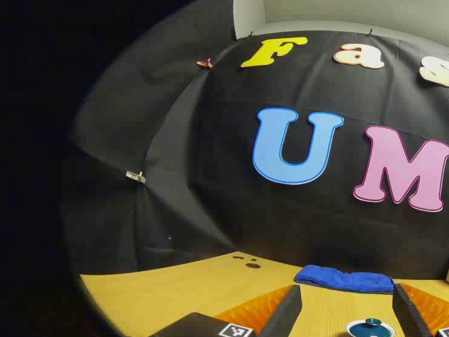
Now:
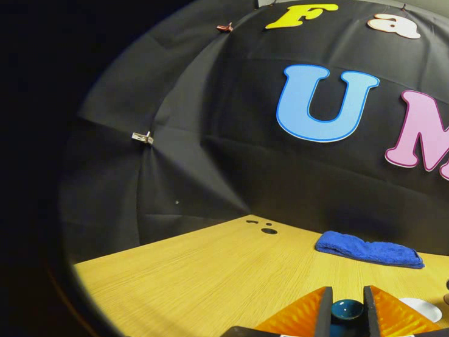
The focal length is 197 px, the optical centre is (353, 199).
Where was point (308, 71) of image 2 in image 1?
[278, 115]
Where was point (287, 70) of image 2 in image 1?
[260, 114]
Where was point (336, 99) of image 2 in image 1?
[304, 141]
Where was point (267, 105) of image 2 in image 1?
[244, 149]
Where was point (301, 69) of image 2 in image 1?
[272, 113]
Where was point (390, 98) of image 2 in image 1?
[355, 135]
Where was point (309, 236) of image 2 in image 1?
[290, 269]
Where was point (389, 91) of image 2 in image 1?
[353, 128]
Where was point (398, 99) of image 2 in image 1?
[362, 136]
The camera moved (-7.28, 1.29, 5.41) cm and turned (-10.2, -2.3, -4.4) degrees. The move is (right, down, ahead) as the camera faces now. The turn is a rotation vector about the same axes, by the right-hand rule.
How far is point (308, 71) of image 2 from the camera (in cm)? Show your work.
Match in image 1: (278, 115)
Lens distortion: too large to triangulate
Depth by eye ≈ 55.5 cm
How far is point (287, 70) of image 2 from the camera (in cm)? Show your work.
Match in image 1: (260, 114)
Lens distortion: too large to triangulate
Depth by eye ≈ 54.0 cm
